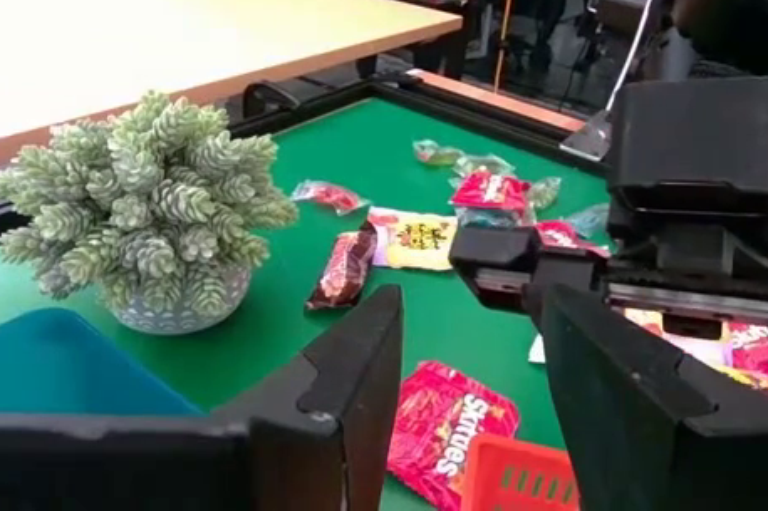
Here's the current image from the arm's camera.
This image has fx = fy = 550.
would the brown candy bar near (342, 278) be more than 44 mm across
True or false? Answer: false
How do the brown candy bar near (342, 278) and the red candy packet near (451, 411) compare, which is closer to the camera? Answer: the red candy packet
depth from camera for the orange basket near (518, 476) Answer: 244 mm
